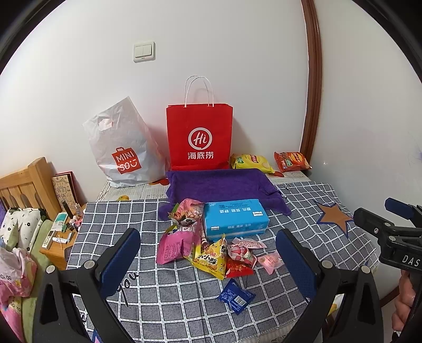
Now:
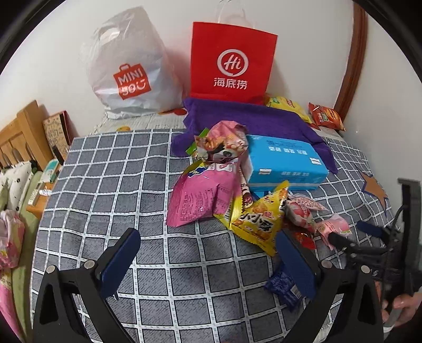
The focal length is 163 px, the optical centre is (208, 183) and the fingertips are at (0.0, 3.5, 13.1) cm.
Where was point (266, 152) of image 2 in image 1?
[217, 215]
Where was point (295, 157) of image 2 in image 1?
[239, 214]
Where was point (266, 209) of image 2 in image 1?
[212, 251]
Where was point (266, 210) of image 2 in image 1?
[212, 251]
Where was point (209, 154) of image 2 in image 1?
[178, 221]
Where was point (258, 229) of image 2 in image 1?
[209, 263]
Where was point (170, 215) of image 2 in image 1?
[158, 257]
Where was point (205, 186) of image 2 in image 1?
[176, 240]
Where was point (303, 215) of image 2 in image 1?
[240, 253]
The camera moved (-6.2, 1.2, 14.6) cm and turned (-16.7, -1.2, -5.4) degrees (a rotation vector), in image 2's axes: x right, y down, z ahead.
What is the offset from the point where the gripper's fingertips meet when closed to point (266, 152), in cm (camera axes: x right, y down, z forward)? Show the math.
In image 1: (217, 215)
Lens distortion: too large to triangulate
Depth: about 23.5 cm
Right of the camera: about 8.9 cm
Down from the camera: about -4.7 cm
Offset = (right, down, depth) - fingertips = (8.9, -4.7, 23.5) - (0.0, 3.5, 13.1) = (8.9, -8.2, 10.4) cm
Between the fingers? no
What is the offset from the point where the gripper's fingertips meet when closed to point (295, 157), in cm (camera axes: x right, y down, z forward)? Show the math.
In image 1: (239, 214)
Lens distortion: too large to triangulate
Depth: about 23.6 cm
Right of the camera: about 14.2 cm
Down from the camera: about -4.3 cm
Offset = (right, down, depth) - fingertips = (14.2, -4.3, 23.6) - (0.0, 3.5, 13.1) = (14.2, -7.8, 10.5) cm
Between the fingers? no
